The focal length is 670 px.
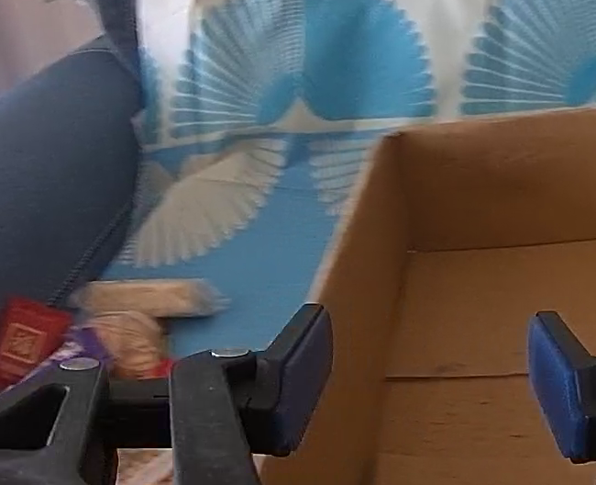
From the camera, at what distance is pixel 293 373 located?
0.376 ft

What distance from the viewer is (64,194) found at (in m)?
0.612

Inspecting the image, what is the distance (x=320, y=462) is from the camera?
0.296m

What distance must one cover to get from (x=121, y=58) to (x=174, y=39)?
102mm

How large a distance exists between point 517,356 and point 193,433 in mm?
351

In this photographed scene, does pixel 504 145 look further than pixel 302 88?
No

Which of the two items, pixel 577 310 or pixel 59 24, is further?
pixel 59 24

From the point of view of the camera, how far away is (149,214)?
0.660m

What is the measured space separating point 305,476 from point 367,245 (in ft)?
0.536

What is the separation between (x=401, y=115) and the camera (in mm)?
647

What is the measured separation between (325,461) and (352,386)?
59 millimetres

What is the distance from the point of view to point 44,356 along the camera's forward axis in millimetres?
499

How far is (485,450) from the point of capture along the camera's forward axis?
351 mm

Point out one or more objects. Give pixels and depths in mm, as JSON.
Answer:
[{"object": "small red packet", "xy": [20, 343], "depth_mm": 502}]

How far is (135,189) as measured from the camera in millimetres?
728

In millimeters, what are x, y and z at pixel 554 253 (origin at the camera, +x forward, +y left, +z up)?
(473, -184, -10)

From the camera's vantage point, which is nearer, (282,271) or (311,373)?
(311,373)

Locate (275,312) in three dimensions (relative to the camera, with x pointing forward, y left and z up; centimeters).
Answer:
(54.9, 1.9, -5.6)
